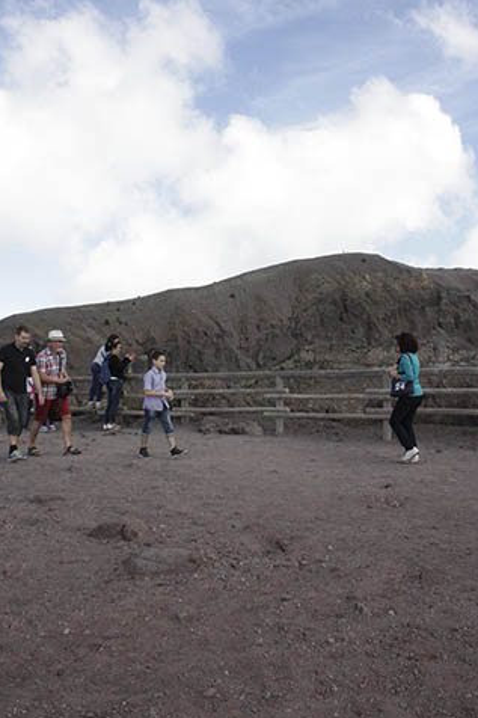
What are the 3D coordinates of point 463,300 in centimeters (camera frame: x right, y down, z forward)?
(910, -235, 2688)

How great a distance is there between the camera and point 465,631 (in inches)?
145

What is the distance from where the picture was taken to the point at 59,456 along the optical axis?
1009cm

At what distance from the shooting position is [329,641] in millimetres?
3633

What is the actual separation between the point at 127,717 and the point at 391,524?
3.35m

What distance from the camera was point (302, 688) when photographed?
3.18 m

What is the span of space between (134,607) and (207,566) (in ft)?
2.58

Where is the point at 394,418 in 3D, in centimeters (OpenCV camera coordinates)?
(216, 83, 931)

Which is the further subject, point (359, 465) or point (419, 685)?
point (359, 465)

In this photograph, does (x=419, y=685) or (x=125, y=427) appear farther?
(x=125, y=427)

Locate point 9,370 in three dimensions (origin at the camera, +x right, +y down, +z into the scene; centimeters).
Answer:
(-319, 15, 950)

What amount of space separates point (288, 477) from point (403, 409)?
2.04 m

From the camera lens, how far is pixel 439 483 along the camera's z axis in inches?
299

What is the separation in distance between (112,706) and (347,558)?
90.6 inches

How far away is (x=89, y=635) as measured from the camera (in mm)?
3774

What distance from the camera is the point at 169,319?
1035 inches

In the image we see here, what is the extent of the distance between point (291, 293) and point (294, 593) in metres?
24.4

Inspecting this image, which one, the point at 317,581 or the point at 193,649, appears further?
the point at 317,581

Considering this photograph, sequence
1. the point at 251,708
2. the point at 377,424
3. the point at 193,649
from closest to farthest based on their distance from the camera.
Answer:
the point at 251,708
the point at 193,649
the point at 377,424

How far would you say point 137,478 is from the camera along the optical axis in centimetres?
803

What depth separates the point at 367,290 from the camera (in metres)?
27.8

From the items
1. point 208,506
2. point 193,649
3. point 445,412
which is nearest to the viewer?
point 193,649

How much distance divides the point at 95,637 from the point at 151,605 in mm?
473
